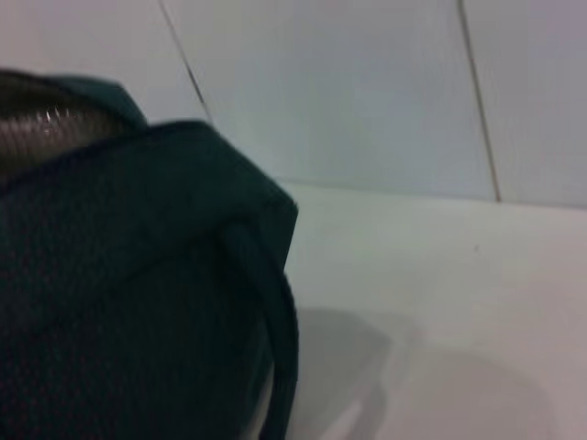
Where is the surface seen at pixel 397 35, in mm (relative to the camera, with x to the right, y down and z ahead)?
(80, -152, 455)

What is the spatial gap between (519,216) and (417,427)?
0.227 metres

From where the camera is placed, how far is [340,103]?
0.535 metres

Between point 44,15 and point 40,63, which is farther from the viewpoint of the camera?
point 40,63

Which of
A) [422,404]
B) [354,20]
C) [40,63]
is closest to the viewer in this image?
[422,404]

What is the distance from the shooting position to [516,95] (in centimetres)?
41.7

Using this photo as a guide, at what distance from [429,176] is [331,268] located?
0.407 ft

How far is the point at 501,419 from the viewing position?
0.308m

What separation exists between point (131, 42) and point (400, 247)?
46.0 cm

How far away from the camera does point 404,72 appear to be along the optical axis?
0.470m

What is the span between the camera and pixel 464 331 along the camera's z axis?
0.380 metres

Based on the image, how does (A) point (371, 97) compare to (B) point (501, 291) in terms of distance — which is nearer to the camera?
(B) point (501, 291)

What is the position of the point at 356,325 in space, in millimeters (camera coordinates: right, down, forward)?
(42, 78, 418)

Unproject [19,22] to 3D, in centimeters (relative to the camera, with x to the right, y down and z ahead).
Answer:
(-48.7, -34.7, 97.3)

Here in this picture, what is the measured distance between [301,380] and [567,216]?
0.821 feet

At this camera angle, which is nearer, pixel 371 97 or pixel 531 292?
pixel 531 292

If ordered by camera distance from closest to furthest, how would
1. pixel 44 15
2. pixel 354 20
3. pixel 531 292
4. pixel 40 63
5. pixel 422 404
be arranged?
pixel 422 404
pixel 531 292
pixel 354 20
pixel 44 15
pixel 40 63

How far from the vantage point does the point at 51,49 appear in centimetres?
88.5

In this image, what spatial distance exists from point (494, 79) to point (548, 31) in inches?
2.03

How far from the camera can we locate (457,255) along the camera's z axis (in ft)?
1.502

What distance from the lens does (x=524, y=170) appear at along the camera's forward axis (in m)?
0.447

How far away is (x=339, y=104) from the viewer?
1.759 ft

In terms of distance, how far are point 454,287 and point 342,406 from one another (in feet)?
0.439
